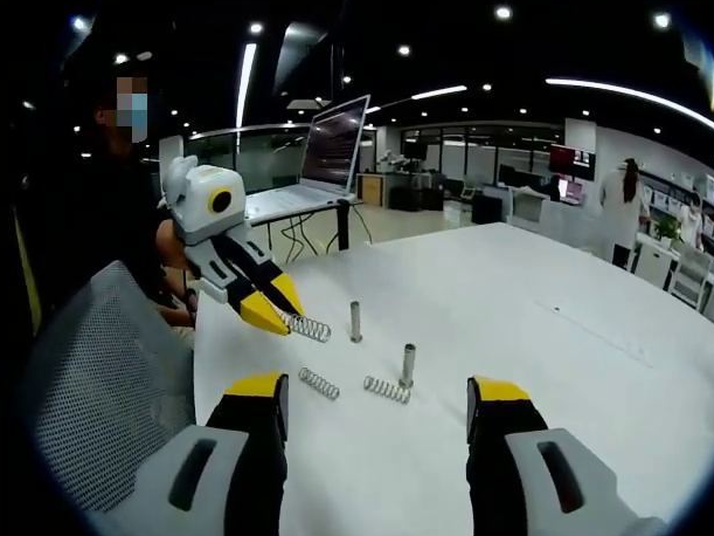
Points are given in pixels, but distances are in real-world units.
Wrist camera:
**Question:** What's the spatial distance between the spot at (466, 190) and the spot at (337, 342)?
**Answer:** approximately 5638 mm

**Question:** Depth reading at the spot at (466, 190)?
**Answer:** approximately 5021 mm

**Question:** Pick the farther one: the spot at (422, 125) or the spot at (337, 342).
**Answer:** the spot at (422, 125)

